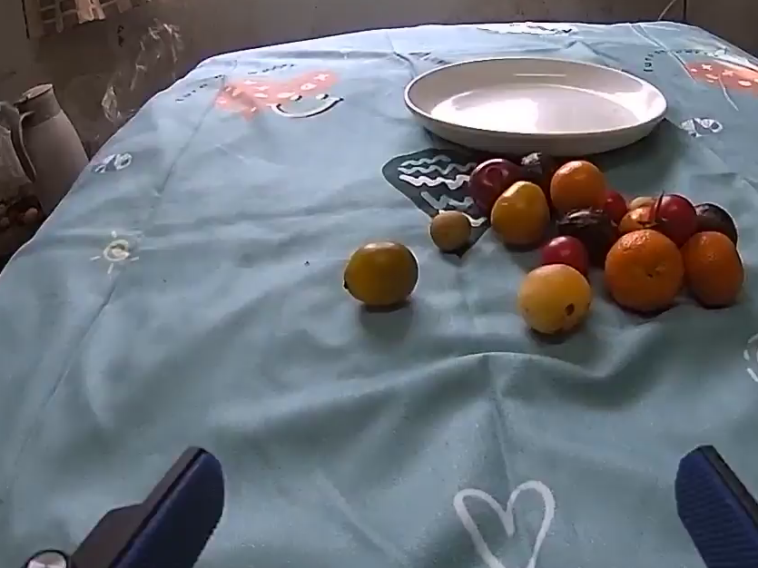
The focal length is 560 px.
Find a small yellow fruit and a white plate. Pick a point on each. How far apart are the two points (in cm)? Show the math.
Small yellow fruit: pixel (379, 274), depth ~ 30.7 cm
White plate: pixel (516, 106), depth ~ 53.9 cm
Offset across the image ~ 20.6 cm
Depth offset = 53.9 - 30.7 = 23.2 cm
Distance = sqrt(offset across the image**2 + depth offset**2) = sqrt(20.6**2 + 23.2**2) = 31.0 cm
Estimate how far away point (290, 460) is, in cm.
23.5
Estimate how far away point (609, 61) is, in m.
0.62
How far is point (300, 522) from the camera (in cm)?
20.7
